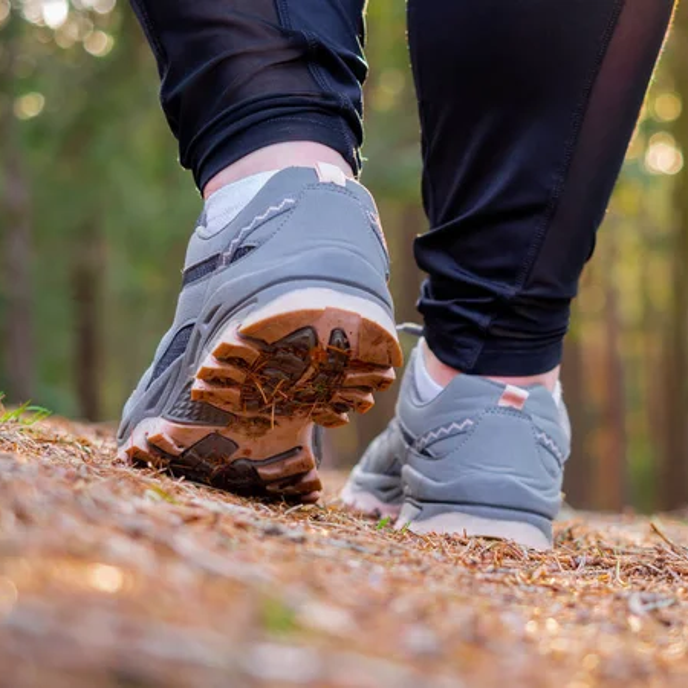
Judging from the image, how far is the leggings cuff at (277, 135) from the white midsole at (474, 528) in millimetres? No need to be exact.
226 mm
Depth reading at the mesh shoe upper at (471, 451) in millimetres? No need to be exact.
736 mm
please estimate depth for the leggings cuff at (277, 135)
Answer in millimetres. No need to be exact.
664 mm
Relative to the camera, is the gray sneaker at (268, 341) farther off than point (285, 497)? Return a boolean.
false
From where this photo was taken, how far away is the treaded rubber outsole at (275, 393) in millimetres? No need to be exact.
654 mm
Give the depth of the white midsole at (474, 528) relative to the camera. Answer in millimetres. No need to be exact.
720 mm
Check whether the distance from the camera to point (231, 280) exceeds 1000 mm. Return a boolean.
false
